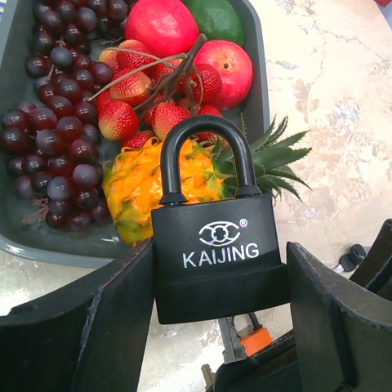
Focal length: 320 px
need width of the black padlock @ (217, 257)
roughly 2.0 in

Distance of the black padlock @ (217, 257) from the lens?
roughly 5.1 in

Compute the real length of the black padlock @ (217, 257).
roughly 3.4 in

